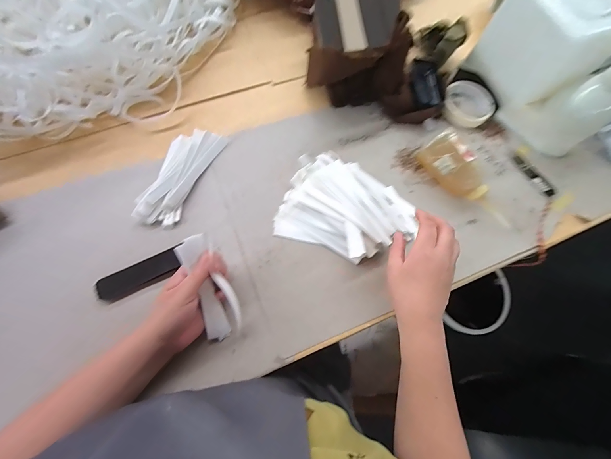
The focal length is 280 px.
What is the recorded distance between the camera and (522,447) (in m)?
1.004

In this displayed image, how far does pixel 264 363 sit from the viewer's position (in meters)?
0.372

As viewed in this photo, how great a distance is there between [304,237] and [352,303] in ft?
0.391

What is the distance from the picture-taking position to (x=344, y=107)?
52.1cm

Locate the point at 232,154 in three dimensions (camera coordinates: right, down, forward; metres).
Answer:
(-0.123, -0.127, 0.472)

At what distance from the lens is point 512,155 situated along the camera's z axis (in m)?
0.498

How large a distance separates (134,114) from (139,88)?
0.044 metres

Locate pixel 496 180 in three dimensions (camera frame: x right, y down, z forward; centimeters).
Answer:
(33.0, -8.5, 48.4)

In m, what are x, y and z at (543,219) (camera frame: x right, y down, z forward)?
(0.390, -0.016, 0.458)

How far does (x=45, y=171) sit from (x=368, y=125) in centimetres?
54.1

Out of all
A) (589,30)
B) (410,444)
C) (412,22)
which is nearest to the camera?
(410,444)

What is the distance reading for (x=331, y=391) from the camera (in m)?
0.436

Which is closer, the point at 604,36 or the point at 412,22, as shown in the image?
the point at 604,36

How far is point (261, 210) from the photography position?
0.445 m

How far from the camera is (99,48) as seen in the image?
1.377 ft

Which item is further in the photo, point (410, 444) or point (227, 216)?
point (227, 216)

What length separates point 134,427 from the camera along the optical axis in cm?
23.6

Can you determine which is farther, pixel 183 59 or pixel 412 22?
pixel 412 22

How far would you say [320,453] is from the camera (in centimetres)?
22.8

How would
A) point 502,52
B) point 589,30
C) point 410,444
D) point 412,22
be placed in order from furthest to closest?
point 412,22 → point 502,52 → point 589,30 → point 410,444

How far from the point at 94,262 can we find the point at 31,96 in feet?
0.815

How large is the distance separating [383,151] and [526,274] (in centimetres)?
221.2

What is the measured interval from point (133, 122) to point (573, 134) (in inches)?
29.18
